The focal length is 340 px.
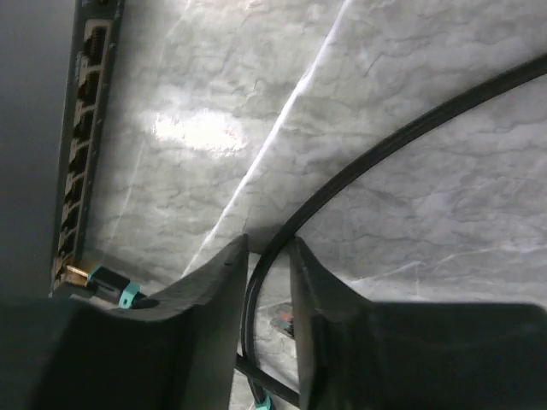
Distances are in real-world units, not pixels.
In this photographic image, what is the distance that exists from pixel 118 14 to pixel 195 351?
0.358 ft

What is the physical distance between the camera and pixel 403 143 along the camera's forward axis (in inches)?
4.85

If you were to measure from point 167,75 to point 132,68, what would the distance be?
0.044ft

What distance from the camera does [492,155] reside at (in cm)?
12.3

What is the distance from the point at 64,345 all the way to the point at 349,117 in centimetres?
11.1

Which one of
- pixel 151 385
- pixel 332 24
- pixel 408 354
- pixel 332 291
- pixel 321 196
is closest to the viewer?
pixel 408 354

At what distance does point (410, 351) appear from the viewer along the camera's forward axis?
0.032 metres

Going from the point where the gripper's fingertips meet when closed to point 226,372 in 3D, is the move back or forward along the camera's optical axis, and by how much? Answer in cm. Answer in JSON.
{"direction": "back", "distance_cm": 4.9}

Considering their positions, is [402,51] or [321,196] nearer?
[402,51]

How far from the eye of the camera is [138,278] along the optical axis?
0.172 m

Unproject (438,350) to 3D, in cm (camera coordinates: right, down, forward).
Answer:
(1.5, 1.4, 3.2)

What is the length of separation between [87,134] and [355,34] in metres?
0.102

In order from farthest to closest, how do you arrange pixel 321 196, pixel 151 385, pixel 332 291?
pixel 321 196 > pixel 332 291 > pixel 151 385

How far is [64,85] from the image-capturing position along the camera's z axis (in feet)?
0.338

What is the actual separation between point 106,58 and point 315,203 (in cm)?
9.3

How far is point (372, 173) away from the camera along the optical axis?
13.2 cm

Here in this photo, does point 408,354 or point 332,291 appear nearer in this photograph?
point 408,354

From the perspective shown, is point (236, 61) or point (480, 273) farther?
point (480, 273)

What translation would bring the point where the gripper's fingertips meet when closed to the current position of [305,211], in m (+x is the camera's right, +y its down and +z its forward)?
(0.016, -0.015, -0.008)

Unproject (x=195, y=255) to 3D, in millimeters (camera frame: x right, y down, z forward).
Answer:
(-40, 25, 161)

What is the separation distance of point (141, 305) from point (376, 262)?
0.106 m

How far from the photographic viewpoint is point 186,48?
0.118 meters

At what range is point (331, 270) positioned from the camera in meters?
0.156

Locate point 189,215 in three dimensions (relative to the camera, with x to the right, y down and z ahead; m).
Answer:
(-0.040, 0.006, 0.150)

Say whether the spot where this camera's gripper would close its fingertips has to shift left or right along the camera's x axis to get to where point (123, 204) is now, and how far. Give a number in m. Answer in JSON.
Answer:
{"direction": "left", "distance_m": 0.065}

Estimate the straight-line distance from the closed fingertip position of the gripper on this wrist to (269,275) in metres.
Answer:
0.020

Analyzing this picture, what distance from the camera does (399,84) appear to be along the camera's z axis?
0.115 m
